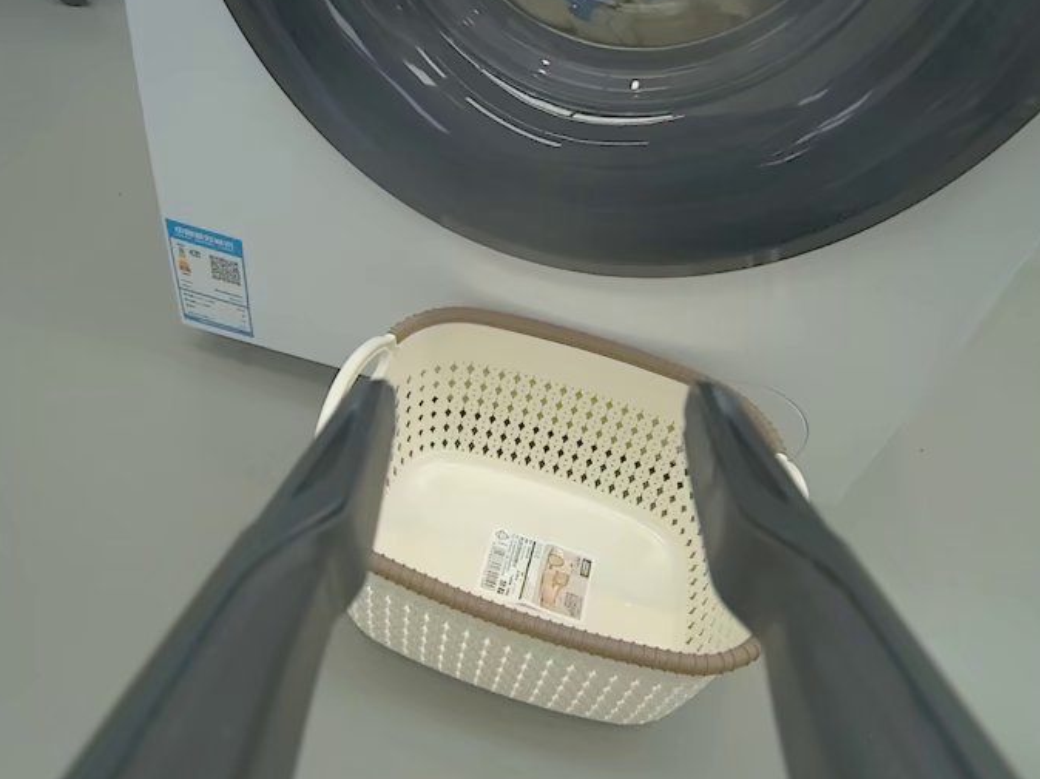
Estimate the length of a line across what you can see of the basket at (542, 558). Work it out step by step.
Actual size ≈ 25.7 cm
Opposite edges: (507, 314), (565, 711)
Apparent size = √((565 - 507)² + (711 - 314)²) = 401 px
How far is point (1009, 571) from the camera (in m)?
0.63
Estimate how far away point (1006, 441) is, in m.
0.75
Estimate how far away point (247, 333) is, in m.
0.63
